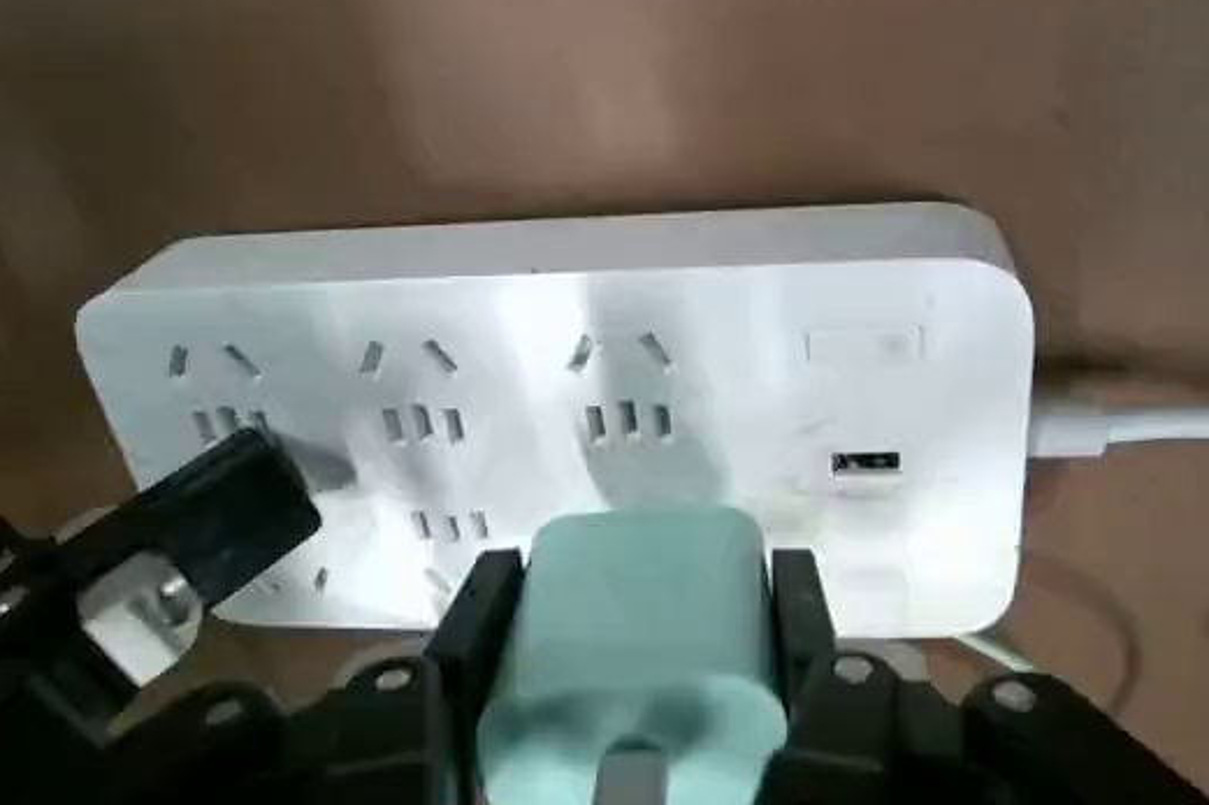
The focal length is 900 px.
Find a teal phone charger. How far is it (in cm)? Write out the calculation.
Pixel: (632, 618)
Edge pixels: (502, 664), (771, 664)
Size in pixels = 771 − 502 = 269 px
True size ≈ 3.7 cm
Depth = focal length × true size ÷ size in pixels = 900 × 3.7 ÷ 269 = 12.4 cm
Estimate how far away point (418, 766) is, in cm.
8.7
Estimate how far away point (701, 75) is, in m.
0.169
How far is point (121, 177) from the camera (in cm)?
18.7
